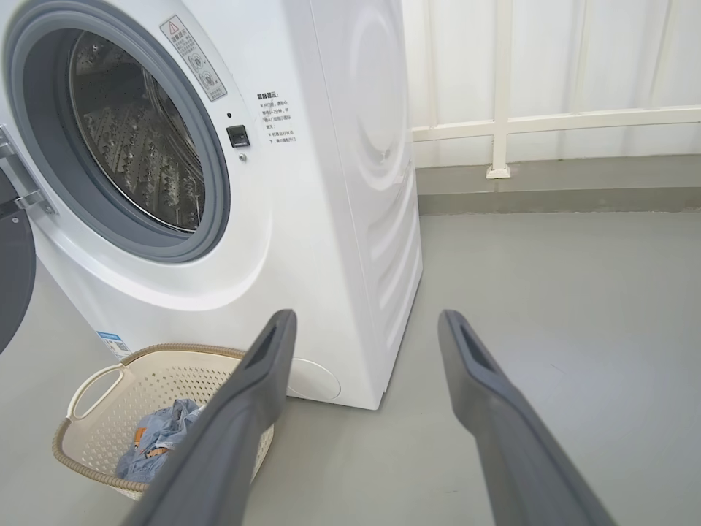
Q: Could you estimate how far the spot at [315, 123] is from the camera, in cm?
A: 33.4 cm
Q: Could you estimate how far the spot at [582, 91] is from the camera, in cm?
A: 93.7 cm
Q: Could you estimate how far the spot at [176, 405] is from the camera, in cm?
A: 58.8 cm
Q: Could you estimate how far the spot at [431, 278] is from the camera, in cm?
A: 84.4 cm
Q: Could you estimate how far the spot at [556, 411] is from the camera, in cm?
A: 51.5 cm
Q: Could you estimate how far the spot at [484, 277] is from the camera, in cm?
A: 81.3 cm
